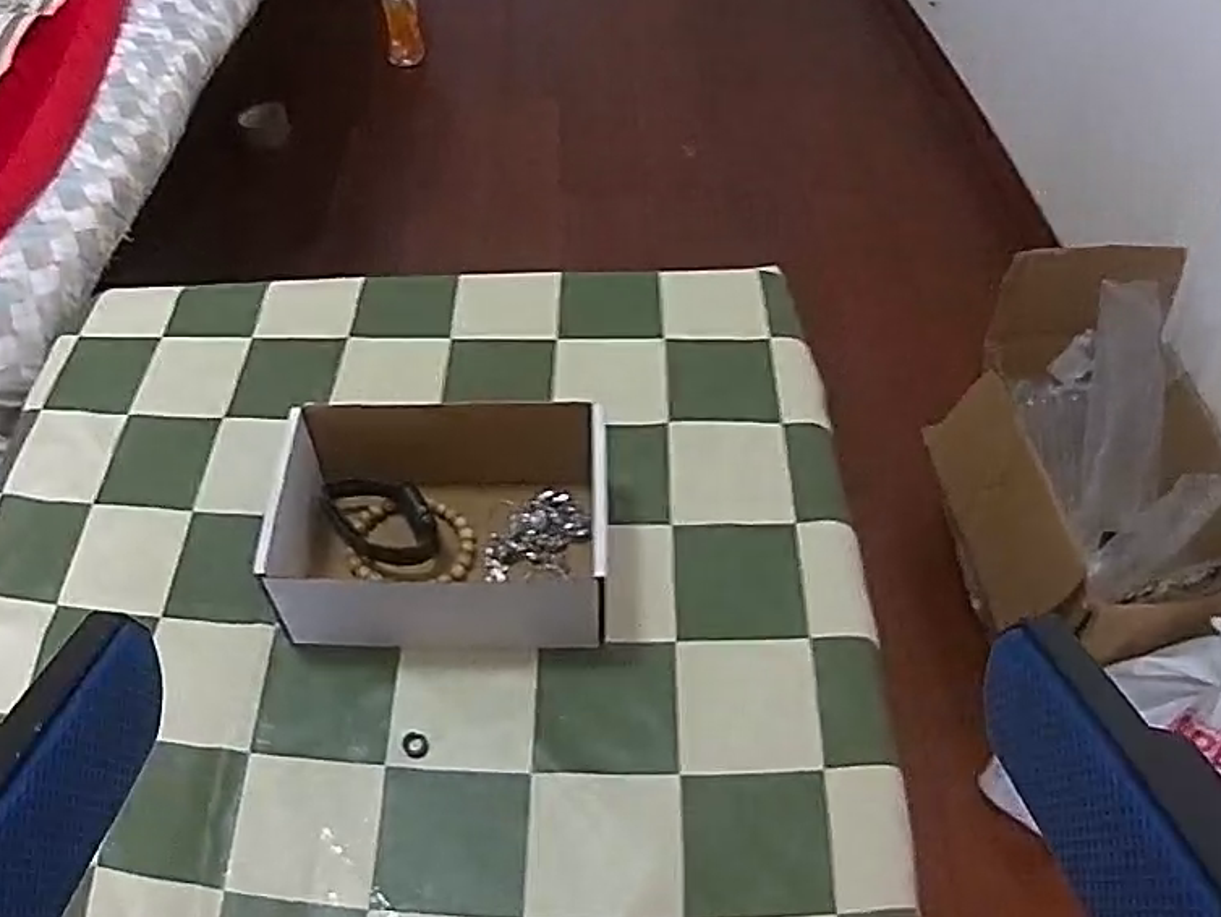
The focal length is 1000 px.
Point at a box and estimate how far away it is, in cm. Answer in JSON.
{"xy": [483, 460], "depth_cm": 60.9}
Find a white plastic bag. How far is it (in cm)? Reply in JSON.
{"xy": [1212, 687], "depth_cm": 70.9}
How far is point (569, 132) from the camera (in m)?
1.75
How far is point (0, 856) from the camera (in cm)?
7.0
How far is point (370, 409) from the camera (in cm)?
58.0
